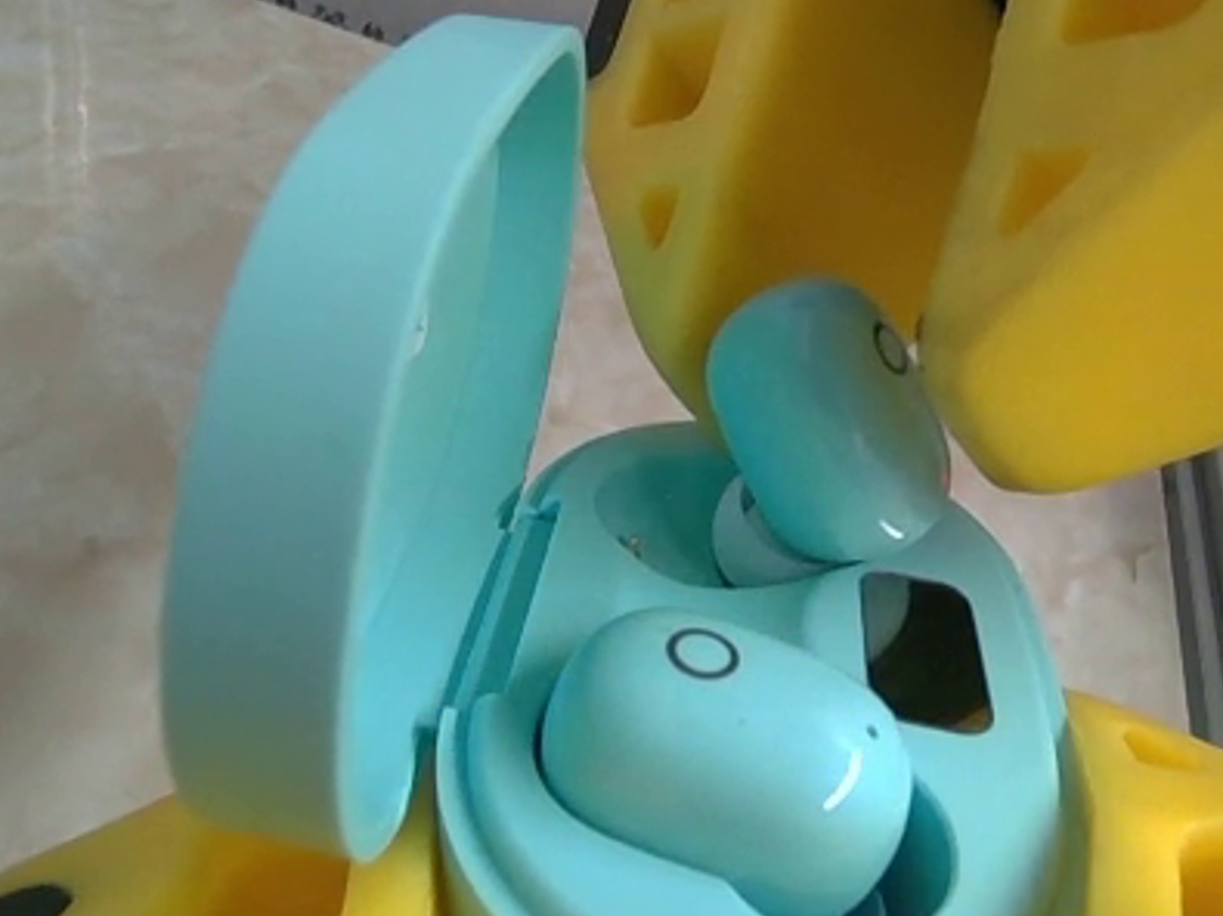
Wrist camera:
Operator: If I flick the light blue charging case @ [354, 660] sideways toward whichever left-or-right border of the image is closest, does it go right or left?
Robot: Left
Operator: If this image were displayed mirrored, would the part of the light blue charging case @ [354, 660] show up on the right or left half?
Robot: Right
